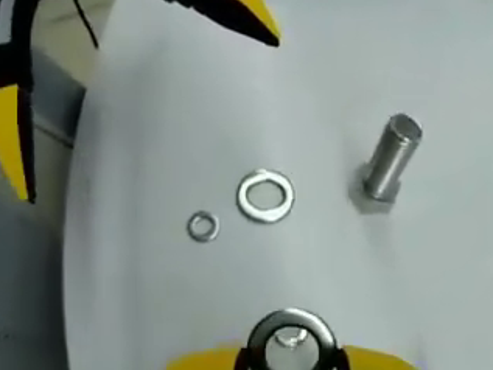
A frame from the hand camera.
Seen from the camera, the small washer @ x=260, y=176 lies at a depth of 0.211 m.
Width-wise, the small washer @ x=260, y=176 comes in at 0.035 m.
